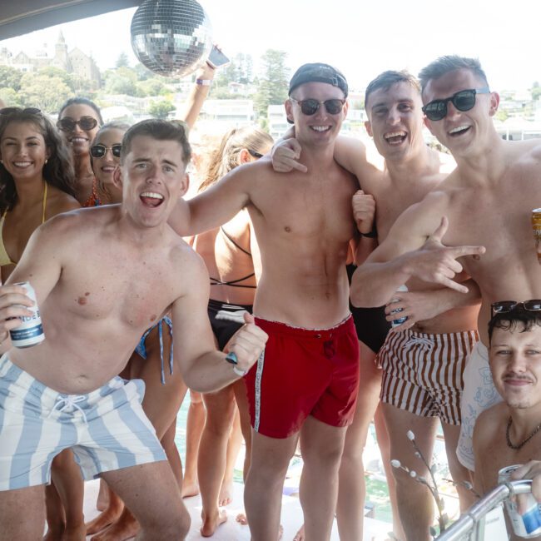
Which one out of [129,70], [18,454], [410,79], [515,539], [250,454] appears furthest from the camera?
[129,70]

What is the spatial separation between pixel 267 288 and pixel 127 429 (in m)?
0.84

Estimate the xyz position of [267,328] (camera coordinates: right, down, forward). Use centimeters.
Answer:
(-1, 24, 265)

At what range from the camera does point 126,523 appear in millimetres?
2975

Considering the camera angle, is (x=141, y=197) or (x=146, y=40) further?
(x=146, y=40)

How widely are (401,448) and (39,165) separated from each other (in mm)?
2017

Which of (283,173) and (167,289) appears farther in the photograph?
(283,173)

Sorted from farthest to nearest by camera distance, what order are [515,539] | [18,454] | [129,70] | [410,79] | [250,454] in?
[129,70] → [250,454] → [410,79] → [18,454] → [515,539]

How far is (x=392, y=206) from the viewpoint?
8.38 feet

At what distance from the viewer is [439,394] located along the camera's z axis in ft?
7.97

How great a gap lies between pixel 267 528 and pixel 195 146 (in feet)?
6.88

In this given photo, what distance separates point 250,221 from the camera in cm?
295

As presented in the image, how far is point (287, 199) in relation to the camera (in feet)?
8.74

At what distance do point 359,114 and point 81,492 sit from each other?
2.44m

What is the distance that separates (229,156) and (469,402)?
5.76 feet

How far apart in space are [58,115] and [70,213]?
143 cm

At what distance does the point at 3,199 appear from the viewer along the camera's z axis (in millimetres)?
3020

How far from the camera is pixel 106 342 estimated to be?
219 centimetres

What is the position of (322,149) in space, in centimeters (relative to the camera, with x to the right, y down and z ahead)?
(22, -51, 266)

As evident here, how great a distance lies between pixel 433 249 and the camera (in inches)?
78.8

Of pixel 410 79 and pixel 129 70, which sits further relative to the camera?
pixel 129 70

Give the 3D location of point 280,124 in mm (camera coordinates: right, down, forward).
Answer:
(74, -1038, 4484)

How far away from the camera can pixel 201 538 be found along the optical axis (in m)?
3.05
